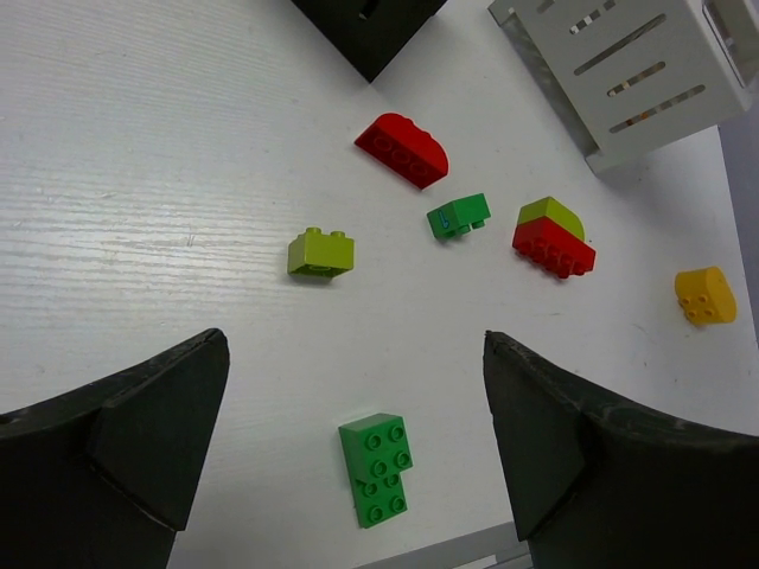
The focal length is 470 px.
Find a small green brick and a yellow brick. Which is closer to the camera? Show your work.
Small green brick: pixel (317, 254), depth ≈ 27.3 cm
Yellow brick: pixel (705, 295), depth ≈ 47.1 cm
Depths: 27.3 < 47.1
Answer: small green brick
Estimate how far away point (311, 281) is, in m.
0.302
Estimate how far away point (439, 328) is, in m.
0.344
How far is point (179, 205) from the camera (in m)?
0.271
